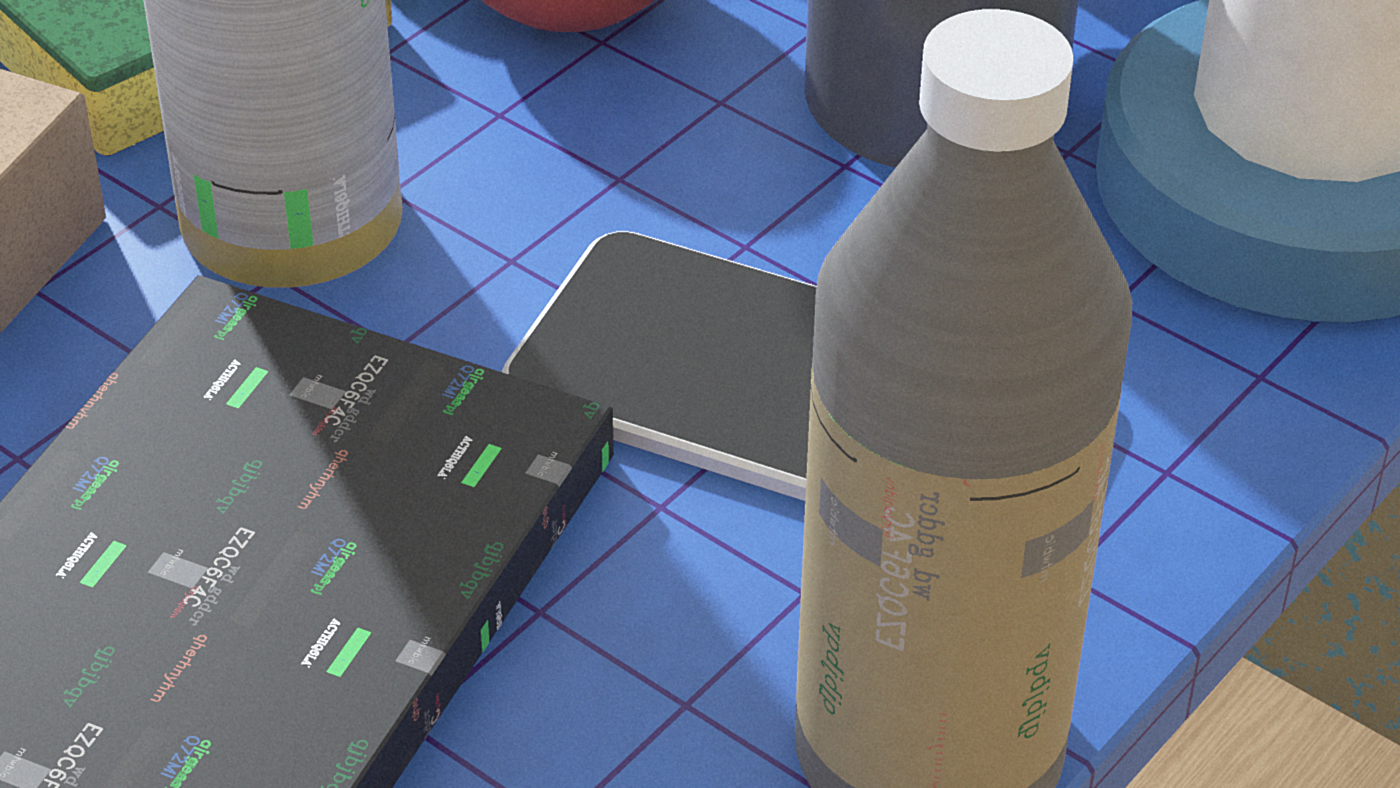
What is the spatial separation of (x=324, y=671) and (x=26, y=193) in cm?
19.5

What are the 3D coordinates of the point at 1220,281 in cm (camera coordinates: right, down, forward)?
(15.2, -3.3, 83.1)

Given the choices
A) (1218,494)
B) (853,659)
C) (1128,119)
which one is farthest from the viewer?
(1128,119)

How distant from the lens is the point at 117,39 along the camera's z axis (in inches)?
34.52

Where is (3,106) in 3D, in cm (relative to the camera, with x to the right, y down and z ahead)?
(-20.2, -8.4, 82.5)

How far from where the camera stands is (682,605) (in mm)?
753

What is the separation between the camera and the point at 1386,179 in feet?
2.715

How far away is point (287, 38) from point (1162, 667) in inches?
11.48

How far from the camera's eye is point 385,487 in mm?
755

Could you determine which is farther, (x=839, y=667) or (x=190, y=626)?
(x=190, y=626)

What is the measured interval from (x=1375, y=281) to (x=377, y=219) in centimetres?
29.3

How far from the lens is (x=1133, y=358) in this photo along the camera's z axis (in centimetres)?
82.3

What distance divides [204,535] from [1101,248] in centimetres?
26.5

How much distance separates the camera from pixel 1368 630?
1.841 m

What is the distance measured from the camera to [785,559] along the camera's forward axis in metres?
0.765

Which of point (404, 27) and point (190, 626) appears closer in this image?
point (190, 626)

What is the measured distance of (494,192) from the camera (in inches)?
34.44

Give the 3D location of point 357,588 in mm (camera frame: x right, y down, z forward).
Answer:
(-88, 50, 729)

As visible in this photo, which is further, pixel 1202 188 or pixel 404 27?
pixel 404 27

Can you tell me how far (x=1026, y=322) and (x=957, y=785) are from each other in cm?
14.2

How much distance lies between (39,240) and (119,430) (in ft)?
0.294

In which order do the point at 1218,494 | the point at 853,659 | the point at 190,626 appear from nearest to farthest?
the point at 853,659 < the point at 190,626 < the point at 1218,494

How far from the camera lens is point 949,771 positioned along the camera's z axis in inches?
26.57
